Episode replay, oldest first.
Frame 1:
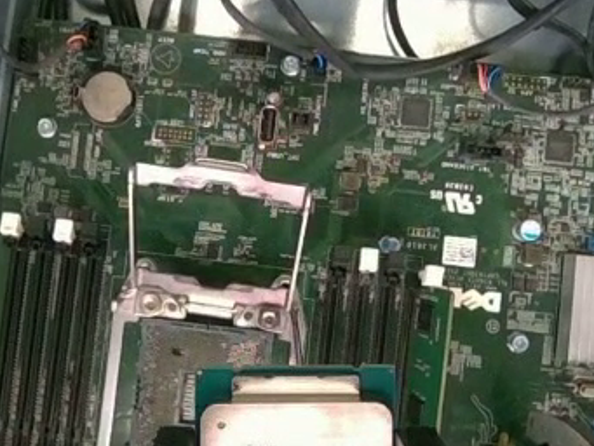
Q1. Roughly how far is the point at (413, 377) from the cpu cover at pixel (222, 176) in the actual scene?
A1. About 105 mm.

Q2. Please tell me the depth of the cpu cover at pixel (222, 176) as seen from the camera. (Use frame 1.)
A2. About 272 mm.

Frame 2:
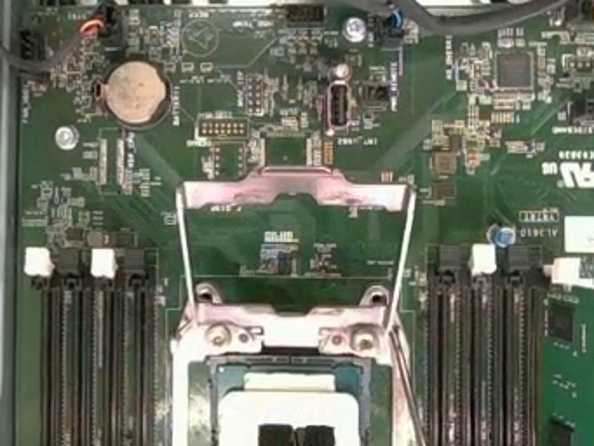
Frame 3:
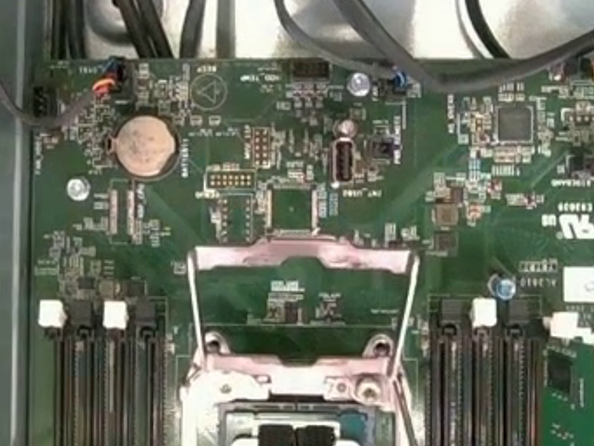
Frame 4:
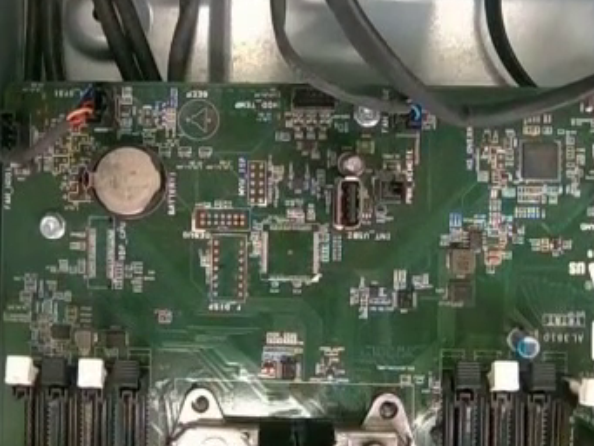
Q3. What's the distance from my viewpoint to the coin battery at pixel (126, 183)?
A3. About 200 mm.

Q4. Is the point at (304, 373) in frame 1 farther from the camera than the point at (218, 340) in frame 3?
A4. No.

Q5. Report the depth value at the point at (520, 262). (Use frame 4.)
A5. About 210 mm.

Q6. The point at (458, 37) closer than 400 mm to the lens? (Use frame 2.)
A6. Yes.

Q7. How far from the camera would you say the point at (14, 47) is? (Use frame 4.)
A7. About 211 mm.

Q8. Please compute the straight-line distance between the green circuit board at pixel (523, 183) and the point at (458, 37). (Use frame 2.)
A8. About 52 mm.

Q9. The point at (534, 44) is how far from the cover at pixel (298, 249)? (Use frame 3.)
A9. About 111 mm.

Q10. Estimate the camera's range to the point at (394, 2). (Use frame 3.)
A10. About 244 mm.

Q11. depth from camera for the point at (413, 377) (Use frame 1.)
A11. About 261 mm.

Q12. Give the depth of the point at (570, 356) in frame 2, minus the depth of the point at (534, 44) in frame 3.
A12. -40 mm.

